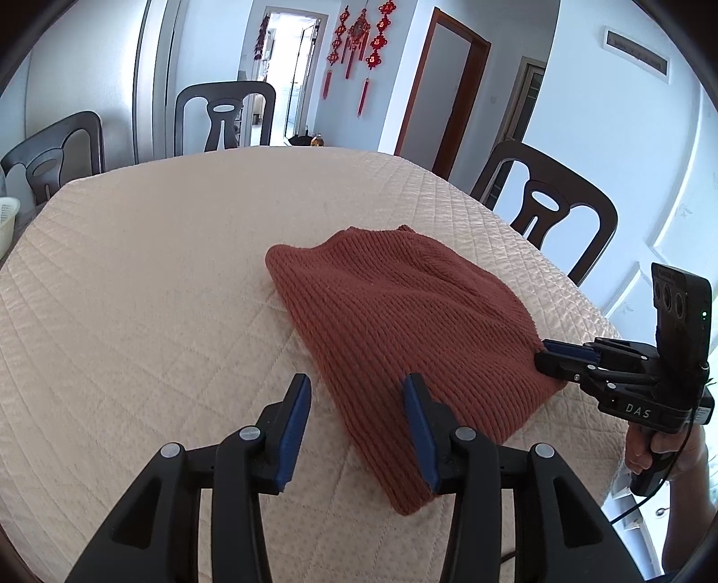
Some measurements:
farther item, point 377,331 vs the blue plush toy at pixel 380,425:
Blue plush toy not found
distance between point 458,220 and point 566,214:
15.5 inches
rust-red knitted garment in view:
Yes
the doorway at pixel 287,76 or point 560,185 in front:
Point 560,185
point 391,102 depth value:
78.8 inches
